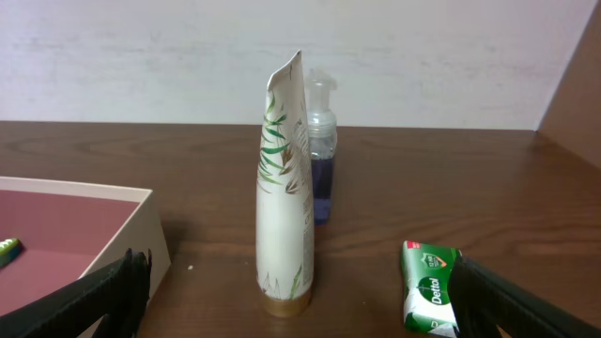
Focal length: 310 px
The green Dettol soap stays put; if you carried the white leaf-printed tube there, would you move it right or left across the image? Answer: right
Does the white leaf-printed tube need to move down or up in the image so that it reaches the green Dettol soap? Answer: down
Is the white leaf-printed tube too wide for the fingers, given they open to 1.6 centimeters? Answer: yes
